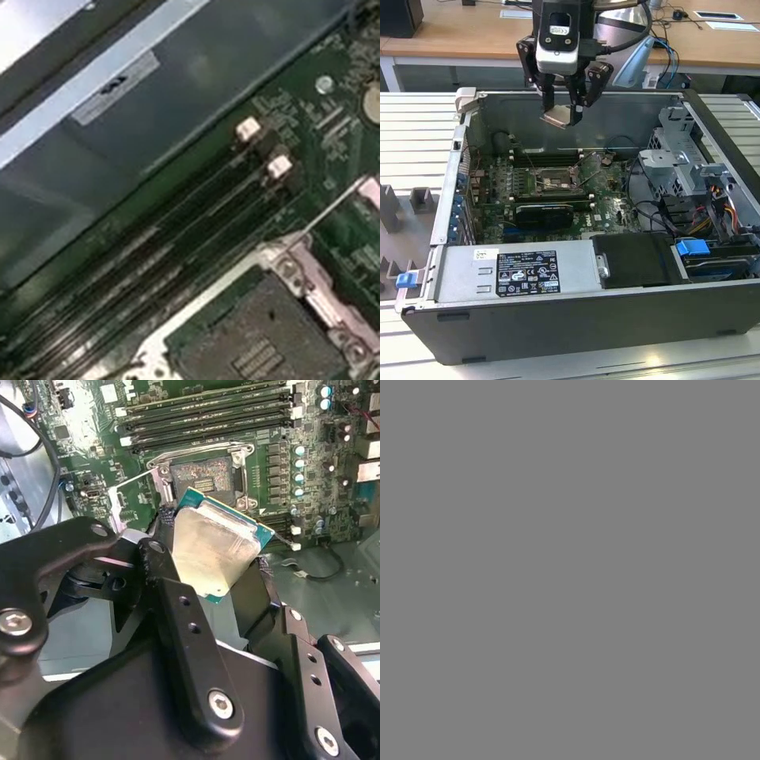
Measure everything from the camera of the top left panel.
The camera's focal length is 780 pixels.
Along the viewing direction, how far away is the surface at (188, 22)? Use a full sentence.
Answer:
In camera coordinates, the surface at (188, 22) has a depth of 0.199 m.
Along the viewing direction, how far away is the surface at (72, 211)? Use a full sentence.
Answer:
In camera coordinates, the surface at (72, 211) has a depth of 0.317 m.
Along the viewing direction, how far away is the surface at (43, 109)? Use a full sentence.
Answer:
In camera coordinates, the surface at (43, 109) has a depth of 0.197 m.
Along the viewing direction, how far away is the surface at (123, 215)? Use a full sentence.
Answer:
In camera coordinates, the surface at (123, 215) has a depth of 0.343 m.
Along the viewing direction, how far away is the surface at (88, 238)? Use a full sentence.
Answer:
In camera coordinates, the surface at (88, 238) has a depth of 0.343 m.
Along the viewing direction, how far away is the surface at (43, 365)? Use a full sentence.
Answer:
In camera coordinates, the surface at (43, 365) has a depth of 0.336 m.
